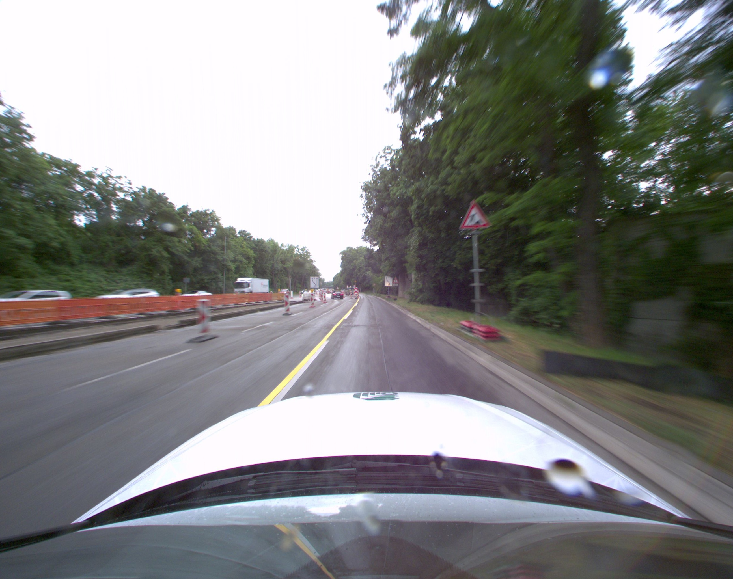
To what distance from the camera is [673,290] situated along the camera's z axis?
778 cm

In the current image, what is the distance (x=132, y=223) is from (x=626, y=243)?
45571 millimetres

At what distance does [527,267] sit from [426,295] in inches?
417

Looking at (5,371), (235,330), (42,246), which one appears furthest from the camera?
(42,246)

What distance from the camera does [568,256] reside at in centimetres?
803

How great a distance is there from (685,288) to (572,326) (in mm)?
3243

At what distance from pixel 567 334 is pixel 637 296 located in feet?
7.90

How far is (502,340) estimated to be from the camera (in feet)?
22.5

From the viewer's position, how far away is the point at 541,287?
1202 cm

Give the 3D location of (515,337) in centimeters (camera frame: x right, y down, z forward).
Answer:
(390, 132, 746)

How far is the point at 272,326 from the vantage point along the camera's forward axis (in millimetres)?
11364

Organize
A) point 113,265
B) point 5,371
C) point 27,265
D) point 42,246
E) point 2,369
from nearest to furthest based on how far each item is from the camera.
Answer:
point 5,371 < point 2,369 < point 27,265 < point 42,246 < point 113,265

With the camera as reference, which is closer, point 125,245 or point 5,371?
point 5,371

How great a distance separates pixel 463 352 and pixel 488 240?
342 inches

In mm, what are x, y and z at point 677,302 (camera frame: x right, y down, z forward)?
(8615, 404, 7715)

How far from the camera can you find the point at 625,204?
11.2m

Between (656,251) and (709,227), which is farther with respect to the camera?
(656,251)

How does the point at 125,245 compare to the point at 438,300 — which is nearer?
the point at 438,300

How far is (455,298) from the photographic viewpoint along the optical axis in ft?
74.3

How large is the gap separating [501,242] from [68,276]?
120 feet

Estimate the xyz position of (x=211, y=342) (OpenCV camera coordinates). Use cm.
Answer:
(-473, 160, 810)

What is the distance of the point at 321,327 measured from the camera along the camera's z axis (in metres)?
10.9

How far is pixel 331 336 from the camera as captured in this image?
355 inches
